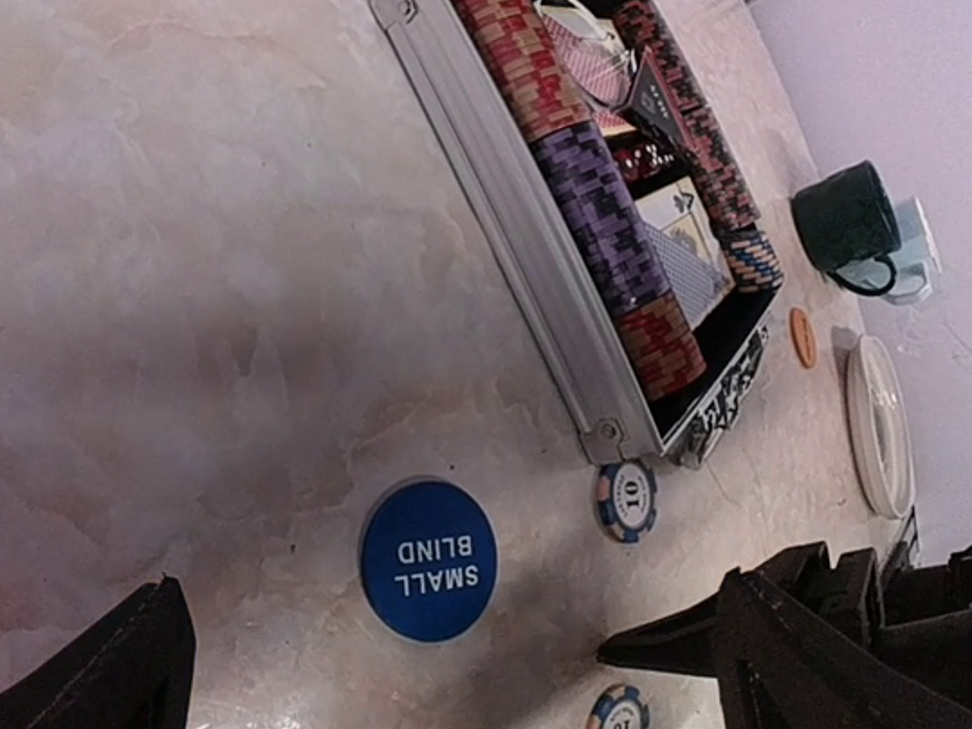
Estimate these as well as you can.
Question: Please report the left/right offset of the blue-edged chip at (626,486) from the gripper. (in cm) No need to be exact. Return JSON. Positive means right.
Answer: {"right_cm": 7}

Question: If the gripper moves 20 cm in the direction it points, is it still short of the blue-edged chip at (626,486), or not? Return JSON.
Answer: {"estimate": false}

